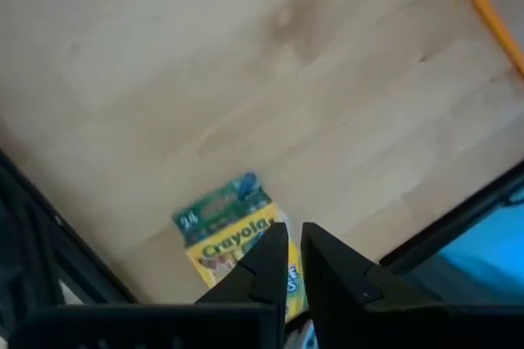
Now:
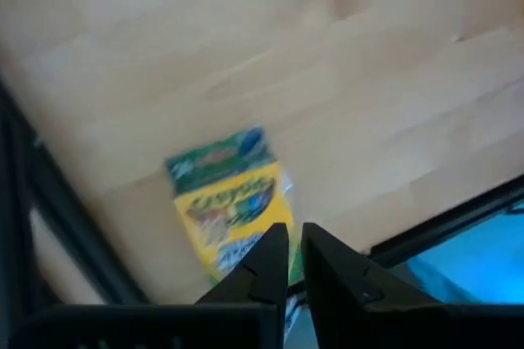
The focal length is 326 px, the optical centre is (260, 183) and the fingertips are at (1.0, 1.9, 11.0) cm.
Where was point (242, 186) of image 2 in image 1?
[245, 229]
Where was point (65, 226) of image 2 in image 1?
[93, 292]
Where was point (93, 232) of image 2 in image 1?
[120, 293]
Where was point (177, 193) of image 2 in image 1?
[187, 243]
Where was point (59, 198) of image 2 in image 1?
[84, 267]
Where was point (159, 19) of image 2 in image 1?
[147, 93]
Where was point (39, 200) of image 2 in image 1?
[68, 273]
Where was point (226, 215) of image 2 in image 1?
[234, 258]
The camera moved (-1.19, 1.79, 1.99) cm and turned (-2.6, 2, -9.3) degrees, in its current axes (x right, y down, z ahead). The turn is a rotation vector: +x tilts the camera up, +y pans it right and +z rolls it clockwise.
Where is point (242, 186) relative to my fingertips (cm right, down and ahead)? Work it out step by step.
In image 1: (245, 229)
Lens distortion: small
Corrected for the turn = (245, 229) rotated by (2.6, -2, 9.3) degrees = (228, 210)
Parallax in y = 210 - 186 = 24 px
Pixels from centre = 210 - 183 = 27 px
Depth = (focal length * move down - pixels from centre * move ahead) / parallax = (326 * 1.79 - 27 * 1.99) / 24 = (583.54 - 53.73) / 24 = 529.81 / 24 = 22.1 cm
Right of the camera = (x - centre x) * depth / focal length = (242 - 260) * 22.1 / 326 = -1.2 cm
Down from the camera = (y - centre y) * depth / focal length = (186 - 183) * 22.1 / 326 = 0.2 cm
Offset = (right, down, depth) - fingertips = (-1.2, 0.2, 22.1) - (1.0, 1.9, 11.0) = (-2.2, -1.7, 11.1) cm
Would closing now pinch that exact spot? no
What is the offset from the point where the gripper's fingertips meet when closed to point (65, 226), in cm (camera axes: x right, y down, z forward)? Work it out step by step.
In image 1: (93, 292)
Lens distortion: small
Corrected for the turn = (93, 292) rotated by (2.6, -2, 9.3) degrees = (66, 248)
Parallax in y = 248 - 226 = 22 px
Pixels from centre = 248 - 183 = 65 px
Depth = (focal length * move down - pixels from centre * move ahead) / parallax = (326 * 1.79 - 65 * 1.99) / 22 = (583.54 - 129.35) / 22 = 454.19 / 22 = 20.6 cm
Right of the camera = (x - centre x) * depth / focal length = (65 - 260) * 20.6 / 326 = -12.3 cm
Down from the camera = (y - centre y) * depth / focal length = (226 - 183) * 20.6 / 326 = 2.7 cm
Offset = (right, down, depth) - fingertips = (-12.3, 2.7, 20.6) - (1.0, 1.9, 11.0) = (-13.3, 0.8, 9.6) cm
Would closing now pinch that exact spot? no
